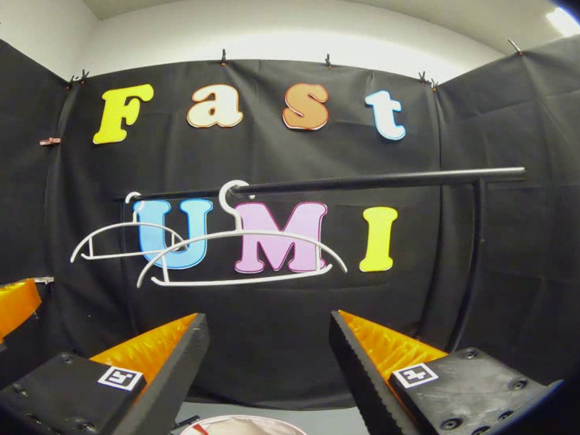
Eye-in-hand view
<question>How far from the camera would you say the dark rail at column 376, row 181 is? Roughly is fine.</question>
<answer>300 millimetres</answer>
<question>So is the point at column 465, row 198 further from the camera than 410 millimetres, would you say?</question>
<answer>Yes</answer>
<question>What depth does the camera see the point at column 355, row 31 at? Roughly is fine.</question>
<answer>1201 millimetres</answer>
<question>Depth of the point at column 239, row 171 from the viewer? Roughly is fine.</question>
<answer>977 millimetres</answer>
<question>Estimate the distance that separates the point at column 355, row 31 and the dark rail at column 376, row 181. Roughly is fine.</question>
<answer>1629 millimetres</answer>
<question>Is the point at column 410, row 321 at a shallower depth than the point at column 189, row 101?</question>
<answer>No</answer>
